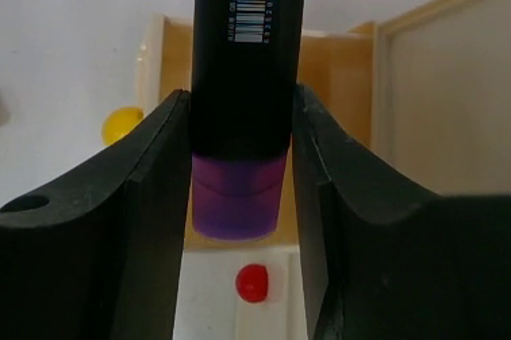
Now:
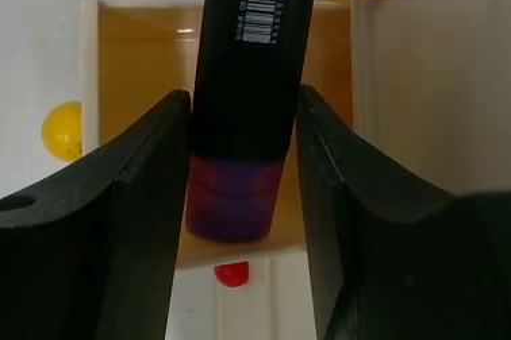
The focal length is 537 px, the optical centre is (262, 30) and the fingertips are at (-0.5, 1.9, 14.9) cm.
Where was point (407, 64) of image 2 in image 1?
[418, 87]
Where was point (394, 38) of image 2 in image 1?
[408, 67]
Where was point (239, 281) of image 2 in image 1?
[259, 294]
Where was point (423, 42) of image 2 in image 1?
[431, 68]
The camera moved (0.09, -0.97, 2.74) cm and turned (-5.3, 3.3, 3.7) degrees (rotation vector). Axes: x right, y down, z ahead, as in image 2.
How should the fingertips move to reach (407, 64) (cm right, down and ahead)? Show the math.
Same point in image 1: (418, 87)
Lens distortion: small
Corrected for the turn = (418, 87) rotated by (5.3, -3.3, -3.7) degrees = (386, 28)
Disparity in y = 28 - 64 = -36 px
Pixels from centre = 28 - 30 = -2 px
Depth = (focal length * move down - pixels from centre * move ahead) / disparity = (537 * (-0.97) - (-2) * 2.74) / (-36) = (-520.89 - (-5.48)) / (-36) = -515.41 / (-36) = 14.3 cm
Right of the camera = (x - centre x) * depth / focal length = (407 - 262) * 14.3 / 537 = 3.9 cm
Down from the camera = (y - centre y) * depth / focal length = (64 - 30) * 14.3 / 537 = 0.9 cm
Offset = (right, down, depth) - fingertips = (3.9, 0.9, 14.3) - (-0.5, 1.9, 14.9) = (4.4, -1.0, -0.6) cm
Between the fingers? maybe
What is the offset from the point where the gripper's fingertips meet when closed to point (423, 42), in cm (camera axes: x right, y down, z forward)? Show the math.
Same point in image 1: (431, 68)
Lens distortion: small
Corrected for the turn = (431, 68) rotated by (5.3, -3.3, -3.7) degrees = (398, 8)
Disparity in y = 8 - 42 = -34 px
Pixels from centre = 8 - 30 = -22 px
Depth = (focal length * move down - pixels from centre * move ahead) / disparity = (537 * (-0.97) - (-22) * 2.74) / (-34) = (-520.89 - (-60.28)) / (-34) = -460.61 / (-34) = 13.5 cm
Right of the camera = (x - centre x) * depth / focal length = (423 - 262) * 13.5 / 537 = 4.0 cm
Down from the camera = (y - centre y) * depth / focal length = (42 - 30) * 13.5 / 537 = 0.3 cm
Offset = (right, down, depth) - fingertips = (4.0, 0.3, 13.5) - (-0.5, 1.9, 14.9) = (4.5, -1.6, -1.4) cm
Between the fingers? no
